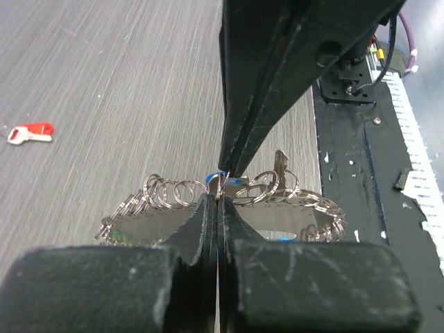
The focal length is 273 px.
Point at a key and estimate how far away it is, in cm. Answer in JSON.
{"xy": [31, 132], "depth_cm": 32.9}
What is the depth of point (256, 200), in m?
0.16
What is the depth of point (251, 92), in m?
0.11
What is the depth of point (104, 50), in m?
0.41
